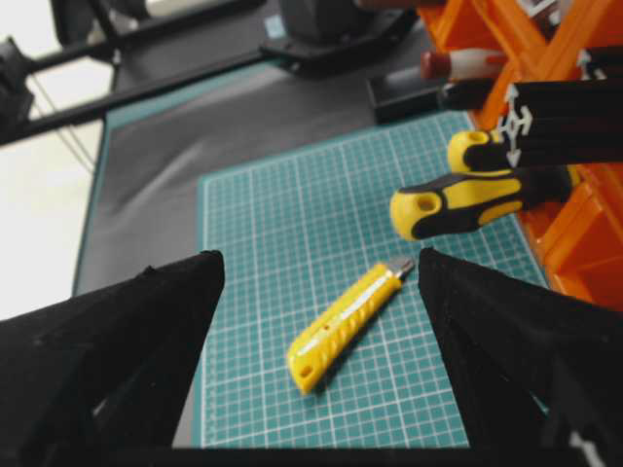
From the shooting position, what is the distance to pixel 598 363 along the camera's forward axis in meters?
0.079

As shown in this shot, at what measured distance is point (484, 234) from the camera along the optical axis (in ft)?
1.680

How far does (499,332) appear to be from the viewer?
10.3cm

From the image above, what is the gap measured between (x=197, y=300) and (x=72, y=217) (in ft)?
2.012

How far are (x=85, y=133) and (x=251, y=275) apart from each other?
386 millimetres

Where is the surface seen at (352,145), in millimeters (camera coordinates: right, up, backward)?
(45, 97, -630)

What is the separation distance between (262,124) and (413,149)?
0.619 ft

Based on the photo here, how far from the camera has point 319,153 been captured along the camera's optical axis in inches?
25.06

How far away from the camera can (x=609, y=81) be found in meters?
0.200

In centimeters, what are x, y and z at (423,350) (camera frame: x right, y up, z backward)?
(8.4, -7.9, -45.9)

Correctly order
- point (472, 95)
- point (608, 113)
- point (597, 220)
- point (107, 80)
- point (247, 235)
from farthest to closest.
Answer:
point (107, 80) > point (247, 235) > point (472, 95) > point (597, 220) > point (608, 113)

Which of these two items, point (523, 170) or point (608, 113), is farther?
point (523, 170)

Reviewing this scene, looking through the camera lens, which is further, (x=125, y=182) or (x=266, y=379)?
(x=125, y=182)

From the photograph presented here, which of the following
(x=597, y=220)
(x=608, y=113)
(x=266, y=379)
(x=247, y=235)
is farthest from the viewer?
(x=247, y=235)

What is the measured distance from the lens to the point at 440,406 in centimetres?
42.9

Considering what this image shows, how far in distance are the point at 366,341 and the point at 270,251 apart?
0.134 meters

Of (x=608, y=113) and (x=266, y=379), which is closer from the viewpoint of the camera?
(x=608, y=113)

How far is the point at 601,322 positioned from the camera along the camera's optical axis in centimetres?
9.2

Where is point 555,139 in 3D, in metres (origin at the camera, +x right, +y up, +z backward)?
(0.075, 0.031, -0.192)

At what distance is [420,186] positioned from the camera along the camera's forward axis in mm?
311

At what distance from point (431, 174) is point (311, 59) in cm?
26.2

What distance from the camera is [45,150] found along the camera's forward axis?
0.818m

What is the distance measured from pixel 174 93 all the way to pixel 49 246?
24.9cm
